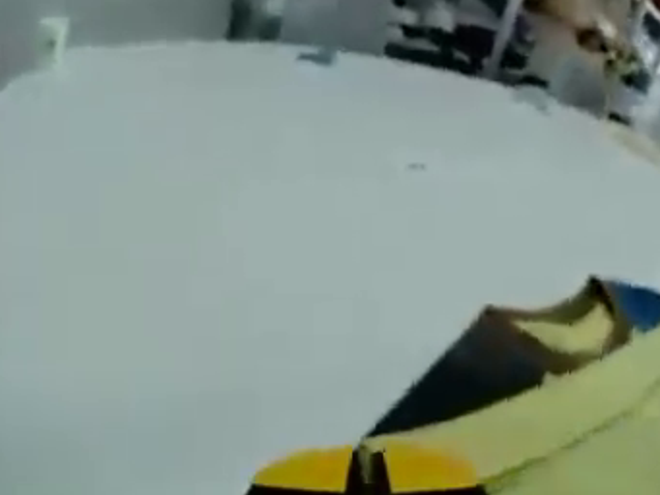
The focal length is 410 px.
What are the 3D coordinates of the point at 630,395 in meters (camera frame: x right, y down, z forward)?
(0.169, 0.083, 0.176)

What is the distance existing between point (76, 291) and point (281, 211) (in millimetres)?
150

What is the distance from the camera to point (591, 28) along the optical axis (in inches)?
44.59

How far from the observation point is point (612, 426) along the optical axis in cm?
16.4

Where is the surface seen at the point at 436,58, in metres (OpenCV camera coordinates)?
(0.587, -1.083, 2.122)

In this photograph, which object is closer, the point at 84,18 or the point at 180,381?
the point at 180,381

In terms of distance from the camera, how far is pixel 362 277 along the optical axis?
0.248 meters

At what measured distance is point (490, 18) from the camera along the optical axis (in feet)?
9.120

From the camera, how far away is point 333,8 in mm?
1568

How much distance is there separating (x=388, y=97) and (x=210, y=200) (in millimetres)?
423

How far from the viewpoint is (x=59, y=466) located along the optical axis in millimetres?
119

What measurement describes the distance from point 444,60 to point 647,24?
2657mm

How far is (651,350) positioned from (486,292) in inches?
5.09

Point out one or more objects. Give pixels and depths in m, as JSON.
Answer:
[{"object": "white counter", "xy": [159, 306], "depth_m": 0.198}, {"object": "yellow garment", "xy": [643, 441], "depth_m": 0.156}]

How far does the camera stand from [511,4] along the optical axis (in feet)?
6.601

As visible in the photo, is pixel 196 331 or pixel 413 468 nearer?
pixel 413 468

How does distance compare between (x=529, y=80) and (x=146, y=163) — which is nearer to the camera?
(x=146, y=163)

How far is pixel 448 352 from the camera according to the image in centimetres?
19.7
